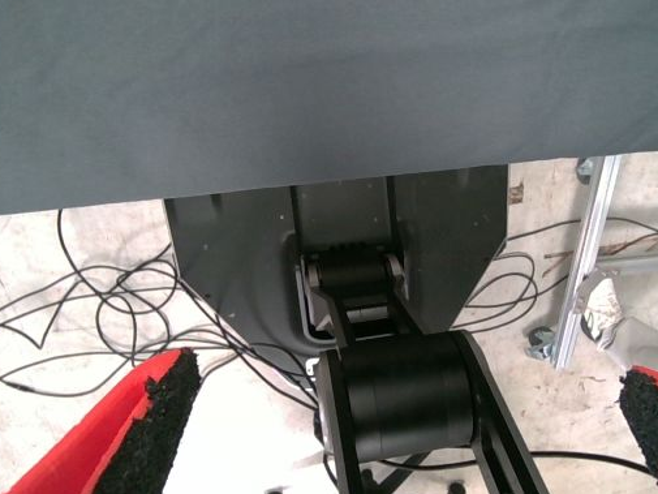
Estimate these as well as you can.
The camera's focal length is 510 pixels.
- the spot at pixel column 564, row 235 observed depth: 1306 mm
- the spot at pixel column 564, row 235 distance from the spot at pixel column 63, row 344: 1298 mm
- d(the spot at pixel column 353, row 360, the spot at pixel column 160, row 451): 457 mm
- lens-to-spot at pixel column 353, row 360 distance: 529 mm
